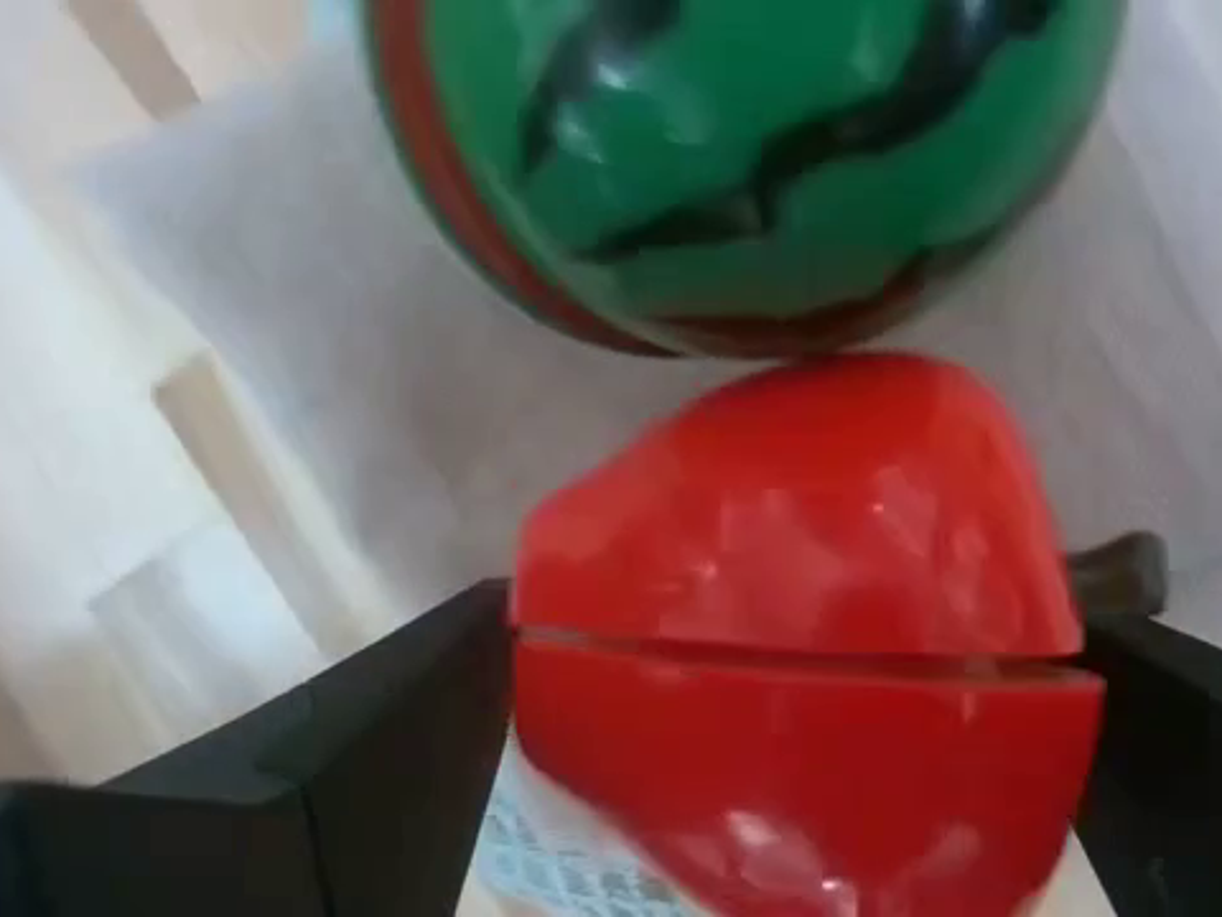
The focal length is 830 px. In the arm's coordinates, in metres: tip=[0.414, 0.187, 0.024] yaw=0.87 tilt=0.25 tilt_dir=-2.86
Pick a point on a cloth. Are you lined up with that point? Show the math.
Cloth: pixel (1146, 322)
Where the gripper would land: (763, 606)
Offset right in the image ≈ 0.050 m
Offset up in the image ≈ 0.037 m
Image right, in the arm's axes = (cos(yaw), sin(yaw)) = (cos(0.87), sin(0.87)) = (0.645, 0.764)
Image up, in the arm's axes = (-sin(yaw), cos(yaw)) = (-0.764, 0.645)
Move = offset right · image right + offset up · image up = 0.050 · (0.645, 0.764) + 0.037 · (-0.764, 0.645) = (0.004, 0.062) m
New position = tip + move = (0.414, 0.187) + (0.004, 0.062) = (0.418, 0.249) m
Length of the move = √(0.004² + 0.062²) = 0.062 m
Lined up (within 0.02 m)? 0.062 ≥ 0.02, so no
